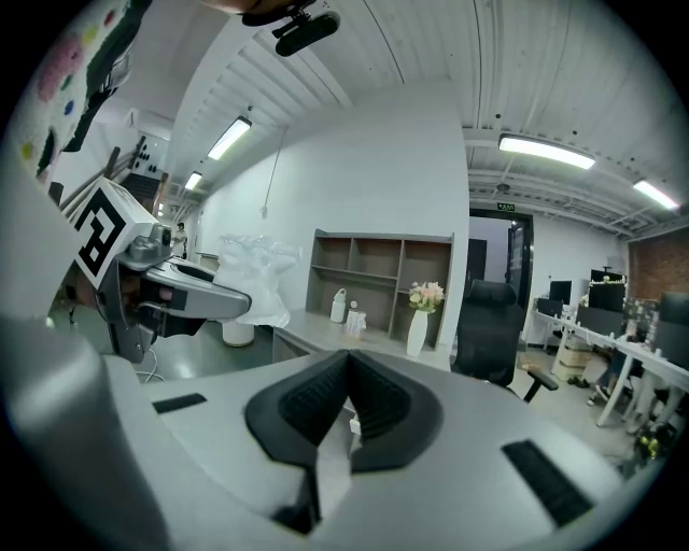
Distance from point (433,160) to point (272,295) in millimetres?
approx. 1199 millimetres
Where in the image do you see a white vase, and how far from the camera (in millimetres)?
(419,328), 659 millimetres
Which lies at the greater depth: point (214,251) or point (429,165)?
point (214,251)
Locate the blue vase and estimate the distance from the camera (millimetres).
I can't see the blue vase here.
